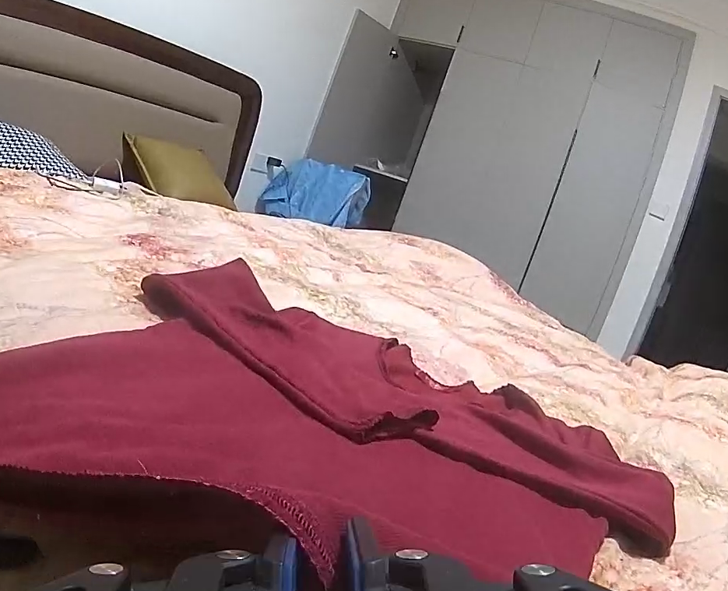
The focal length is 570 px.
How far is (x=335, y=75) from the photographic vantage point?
3.28m

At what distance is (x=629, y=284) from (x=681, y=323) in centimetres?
165.4

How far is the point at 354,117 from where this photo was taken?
357.9cm

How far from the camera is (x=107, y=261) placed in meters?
0.66

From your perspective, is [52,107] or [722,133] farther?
[722,133]

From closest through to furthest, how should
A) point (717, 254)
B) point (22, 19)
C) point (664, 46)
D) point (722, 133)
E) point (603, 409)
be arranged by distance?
point (603, 409) → point (22, 19) → point (664, 46) → point (722, 133) → point (717, 254)

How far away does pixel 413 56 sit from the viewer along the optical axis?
3.75 m

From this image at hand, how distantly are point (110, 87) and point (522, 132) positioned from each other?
2.20m

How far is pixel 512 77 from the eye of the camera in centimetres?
318.7

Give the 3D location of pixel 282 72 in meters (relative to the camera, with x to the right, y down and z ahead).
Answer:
(-0.413, -1.210, 2.950)

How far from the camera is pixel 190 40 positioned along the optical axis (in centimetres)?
239.1

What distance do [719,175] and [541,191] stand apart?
6.475 feet

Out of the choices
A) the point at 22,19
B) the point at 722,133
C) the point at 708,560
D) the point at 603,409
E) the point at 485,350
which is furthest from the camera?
the point at 722,133

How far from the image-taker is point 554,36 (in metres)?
3.08

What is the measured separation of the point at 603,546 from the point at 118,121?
6.793 ft

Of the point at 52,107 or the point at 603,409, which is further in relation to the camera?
the point at 52,107

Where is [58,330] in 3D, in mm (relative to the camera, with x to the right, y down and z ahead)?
(-243, 21, 421)

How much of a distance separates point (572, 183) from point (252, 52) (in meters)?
1.80

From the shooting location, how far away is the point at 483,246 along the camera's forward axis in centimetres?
323.4

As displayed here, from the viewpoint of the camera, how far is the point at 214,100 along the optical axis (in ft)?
7.67

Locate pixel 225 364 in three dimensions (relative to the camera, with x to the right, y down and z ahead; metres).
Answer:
(-0.111, 0.054, 0.459)

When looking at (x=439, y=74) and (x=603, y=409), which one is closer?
(x=603, y=409)

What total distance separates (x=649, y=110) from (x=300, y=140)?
1.97 metres
